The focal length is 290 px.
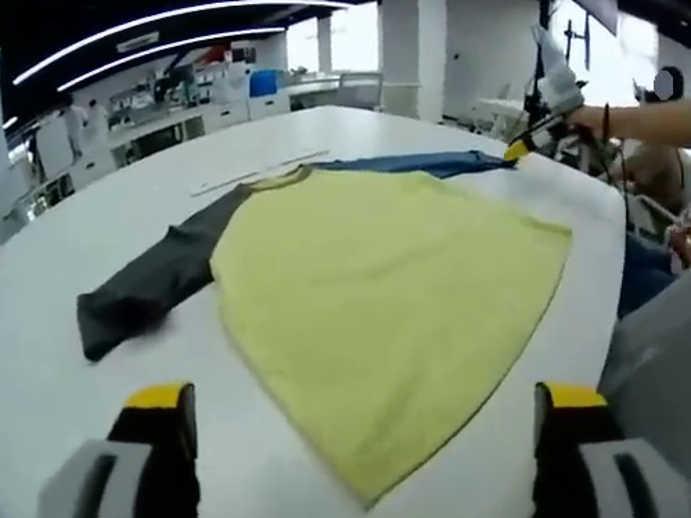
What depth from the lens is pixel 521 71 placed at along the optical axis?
3.33 meters

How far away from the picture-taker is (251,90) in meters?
2.27

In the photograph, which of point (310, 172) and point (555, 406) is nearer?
point (555, 406)

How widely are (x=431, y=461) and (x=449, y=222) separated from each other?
0.27m

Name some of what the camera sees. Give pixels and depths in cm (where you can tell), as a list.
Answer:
- white table (31, 355)
- garment (377, 292): 24.7 cm

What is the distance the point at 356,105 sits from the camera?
8.531ft

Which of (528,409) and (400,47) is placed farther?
(400,47)

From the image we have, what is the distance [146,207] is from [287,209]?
31.2 centimetres

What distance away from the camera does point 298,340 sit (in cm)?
21.2

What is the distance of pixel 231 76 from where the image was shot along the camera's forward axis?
2019 mm

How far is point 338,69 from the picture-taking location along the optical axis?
562.2cm

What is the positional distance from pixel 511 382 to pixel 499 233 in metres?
0.20

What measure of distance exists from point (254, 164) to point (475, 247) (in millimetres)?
461

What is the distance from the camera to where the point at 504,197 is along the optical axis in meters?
0.40

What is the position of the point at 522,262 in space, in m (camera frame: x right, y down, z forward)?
(0.187, 0.003, 0.268)

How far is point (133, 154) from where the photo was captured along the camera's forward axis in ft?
7.70

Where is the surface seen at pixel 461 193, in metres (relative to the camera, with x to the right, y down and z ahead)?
(0.169, -0.098, 0.397)

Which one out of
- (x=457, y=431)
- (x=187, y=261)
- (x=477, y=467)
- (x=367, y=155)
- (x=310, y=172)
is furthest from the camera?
(x=367, y=155)
